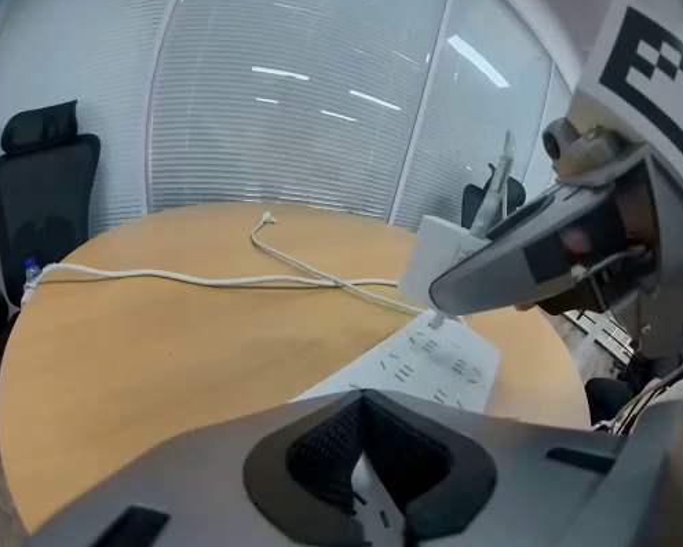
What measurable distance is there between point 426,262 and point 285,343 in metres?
0.127

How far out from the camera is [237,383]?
12.3 centimetres

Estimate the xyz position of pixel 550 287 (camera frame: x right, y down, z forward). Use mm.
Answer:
(89, 4, 64)

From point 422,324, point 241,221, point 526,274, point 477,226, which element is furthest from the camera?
point 241,221

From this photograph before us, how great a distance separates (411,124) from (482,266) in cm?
101.0

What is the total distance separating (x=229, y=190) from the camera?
739 millimetres

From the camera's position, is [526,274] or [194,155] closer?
[526,274]

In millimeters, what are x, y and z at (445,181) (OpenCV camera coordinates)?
(542, -502, 983)

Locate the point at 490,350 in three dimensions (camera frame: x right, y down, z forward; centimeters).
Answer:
(14.4, 7.3, 16.2)

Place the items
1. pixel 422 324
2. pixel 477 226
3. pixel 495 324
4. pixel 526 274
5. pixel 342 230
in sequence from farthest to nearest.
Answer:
pixel 342 230
pixel 495 324
pixel 422 324
pixel 477 226
pixel 526 274

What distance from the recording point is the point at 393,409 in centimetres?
7.4

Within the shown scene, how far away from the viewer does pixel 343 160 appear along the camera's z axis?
81.5cm

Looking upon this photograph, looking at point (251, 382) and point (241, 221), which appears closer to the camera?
point (251, 382)

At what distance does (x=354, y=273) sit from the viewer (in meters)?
0.321

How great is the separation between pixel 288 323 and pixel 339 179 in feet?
2.615

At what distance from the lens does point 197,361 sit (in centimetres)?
13.1

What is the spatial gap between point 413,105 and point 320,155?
0.484 m

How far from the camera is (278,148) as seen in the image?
0.722m

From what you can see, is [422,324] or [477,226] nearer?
[477,226]

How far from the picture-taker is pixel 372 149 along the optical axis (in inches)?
32.33

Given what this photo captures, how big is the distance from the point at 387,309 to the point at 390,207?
0.844m

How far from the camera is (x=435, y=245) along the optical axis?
117 millimetres

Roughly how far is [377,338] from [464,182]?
1.216m
